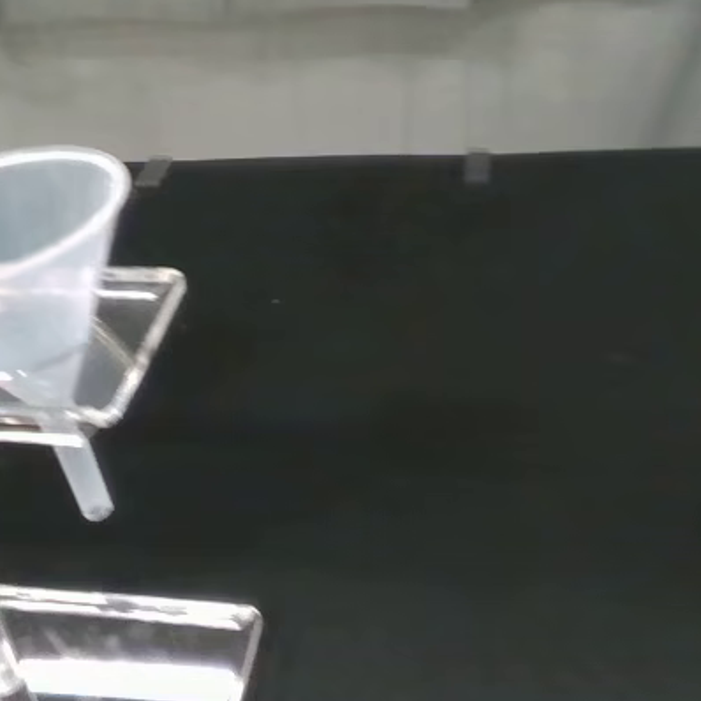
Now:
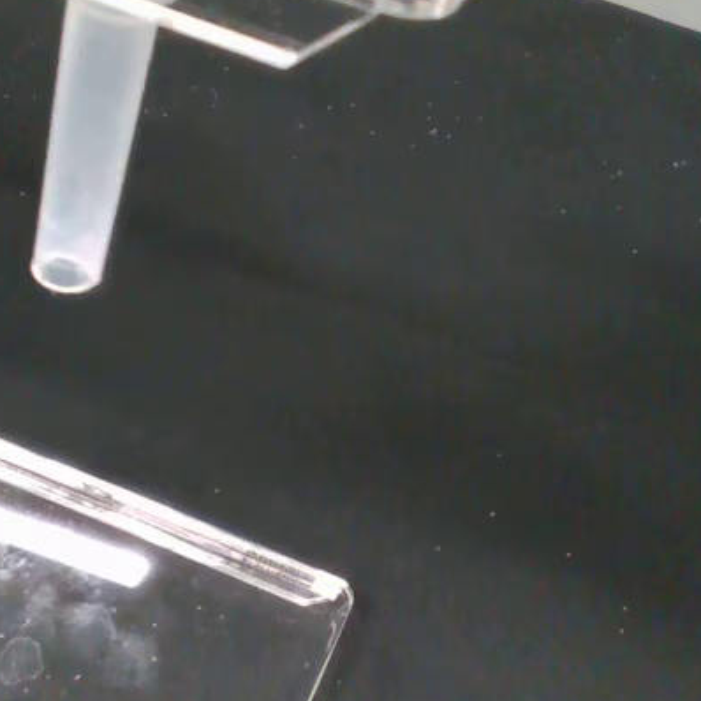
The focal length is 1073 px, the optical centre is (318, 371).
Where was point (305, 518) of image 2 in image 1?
[229, 581]
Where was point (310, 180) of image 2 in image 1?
[199, 365]
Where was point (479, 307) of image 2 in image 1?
[318, 417]
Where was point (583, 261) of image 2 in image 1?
[382, 364]
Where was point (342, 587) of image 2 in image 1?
[253, 612]
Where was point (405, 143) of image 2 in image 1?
[257, 317]
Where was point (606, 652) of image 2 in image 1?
[409, 602]
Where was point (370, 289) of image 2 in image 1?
[248, 428]
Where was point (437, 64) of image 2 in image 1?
[271, 249]
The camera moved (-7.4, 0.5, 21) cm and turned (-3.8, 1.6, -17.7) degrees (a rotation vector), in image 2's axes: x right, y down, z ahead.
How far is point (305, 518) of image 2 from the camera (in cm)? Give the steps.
Match in image 1: (229, 581)
Lens distortion: small
With the camera's turn undone = (229, 581) rotated by (3.8, -1.6, 17.7) degrees = (152, 468)
Parallax in x = 152 - 305 = -153 px
Pixels from centre = 152 - 318 = -166 px
Depth = (focal length * move right - pixels from centre * move ahead) / parallax = (1073 * (-7.4) - (-166) * 21) / (-153) = (-7940.2 - (-3486)) / (-153) = -4454.2 / (-153) = 29.1 cm
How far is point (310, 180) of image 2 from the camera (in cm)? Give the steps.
Match in image 1: (199, 365)
Lens distortion: small
With the camera's turn undone = (199, 365) rotated by (3.8, -1.6, 17.7) degrees = (187, 254)
Parallax in x = 187 - 310 = -123 px
Pixels from centre = 187 - 318 = -131 px
Depth = (focal length * move right - pixels from centre * move ahead) / parallax = (1073 * (-7.4) - (-131) * 21) / (-123) = (-7940.2 - (-2751)) / (-123) = -5189.2 / (-123) = 42.2 cm
